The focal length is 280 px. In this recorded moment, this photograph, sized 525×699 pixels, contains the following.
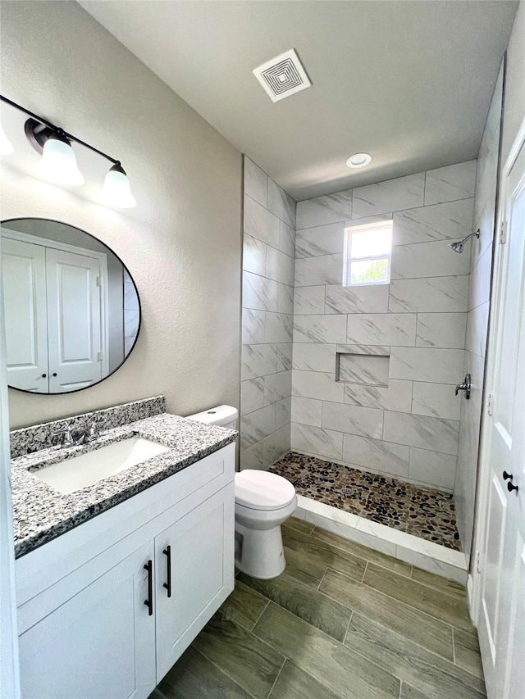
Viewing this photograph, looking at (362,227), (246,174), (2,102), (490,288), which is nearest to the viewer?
(2,102)

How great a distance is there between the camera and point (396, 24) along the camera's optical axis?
1.25 metres

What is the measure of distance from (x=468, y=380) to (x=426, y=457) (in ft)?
3.16

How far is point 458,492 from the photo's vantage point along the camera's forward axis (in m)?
2.10

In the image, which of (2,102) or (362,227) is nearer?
(2,102)

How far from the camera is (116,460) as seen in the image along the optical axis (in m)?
1.25

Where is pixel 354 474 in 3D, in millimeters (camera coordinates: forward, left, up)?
(2664, -875, -1190)

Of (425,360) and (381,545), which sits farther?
(425,360)

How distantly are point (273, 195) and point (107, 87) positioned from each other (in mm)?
1533

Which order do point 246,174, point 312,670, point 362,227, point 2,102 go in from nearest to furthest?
point 2,102
point 312,670
point 246,174
point 362,227

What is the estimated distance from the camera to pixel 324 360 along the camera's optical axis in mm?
2916

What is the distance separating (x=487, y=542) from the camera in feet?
4.01

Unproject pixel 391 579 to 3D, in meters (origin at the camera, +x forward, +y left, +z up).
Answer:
(1.60, -0.74, -1.31)

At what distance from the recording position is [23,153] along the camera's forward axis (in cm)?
105

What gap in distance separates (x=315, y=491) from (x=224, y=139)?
2.81 meters

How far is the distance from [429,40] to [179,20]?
3.77 feet

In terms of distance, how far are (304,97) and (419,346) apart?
6.61 ft

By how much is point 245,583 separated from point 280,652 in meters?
0.38

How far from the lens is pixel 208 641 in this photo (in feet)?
4.16

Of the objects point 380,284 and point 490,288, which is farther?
point 380,284

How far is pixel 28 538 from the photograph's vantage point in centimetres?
65

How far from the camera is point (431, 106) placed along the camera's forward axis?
5.50 ft

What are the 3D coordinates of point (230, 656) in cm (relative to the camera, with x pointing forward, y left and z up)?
(121, 14, -132)
